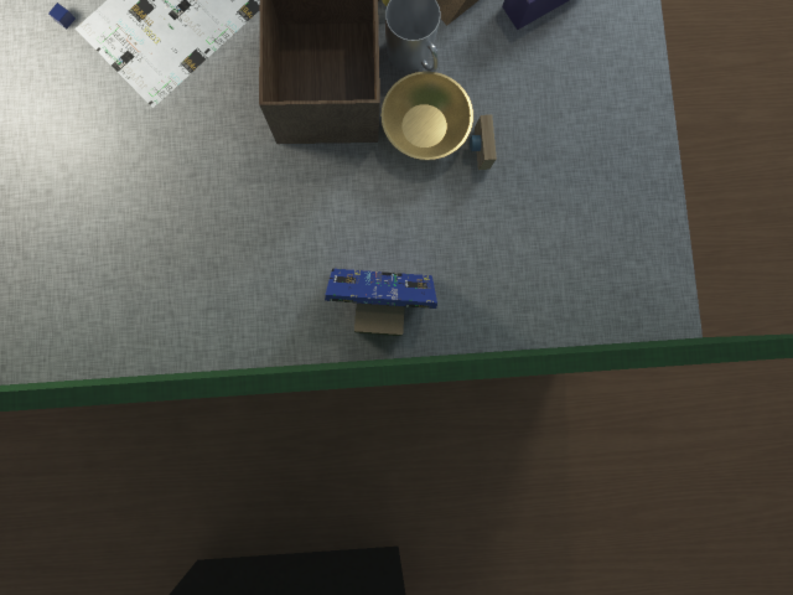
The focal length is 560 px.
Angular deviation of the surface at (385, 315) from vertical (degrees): 90 deg
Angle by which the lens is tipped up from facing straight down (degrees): 6 deg
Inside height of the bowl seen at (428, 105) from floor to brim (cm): 4.5 cm
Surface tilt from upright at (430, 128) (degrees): 90 deg
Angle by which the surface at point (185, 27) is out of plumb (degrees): 90 deg
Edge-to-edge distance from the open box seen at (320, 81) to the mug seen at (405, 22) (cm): 1.3 cm
